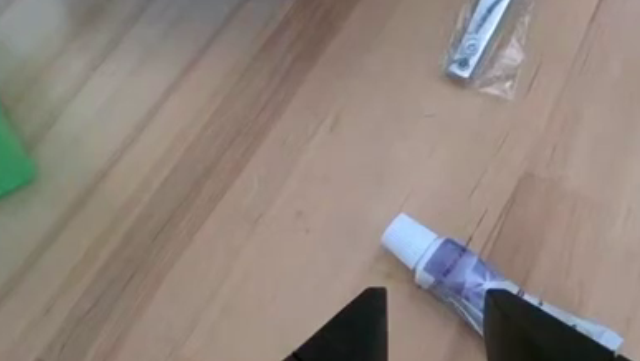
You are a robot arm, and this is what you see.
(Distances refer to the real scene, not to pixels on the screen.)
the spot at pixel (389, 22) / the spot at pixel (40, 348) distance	20.8 centimetres.
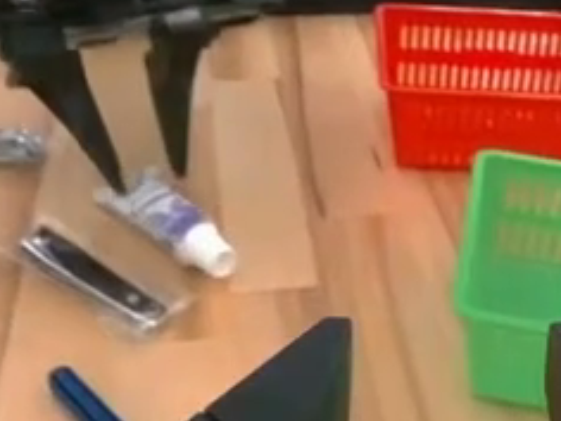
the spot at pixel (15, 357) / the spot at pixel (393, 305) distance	16.0 centimetres.
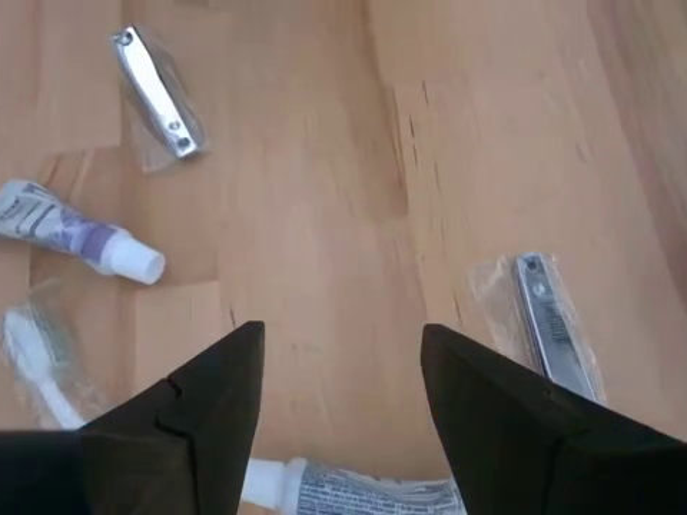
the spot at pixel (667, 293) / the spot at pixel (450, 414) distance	17.3 centimetres.
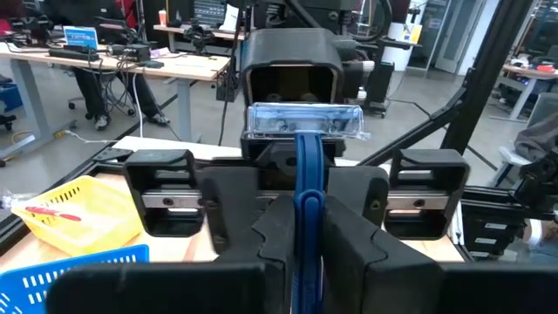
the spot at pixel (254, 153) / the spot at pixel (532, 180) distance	70.2 centimetres.
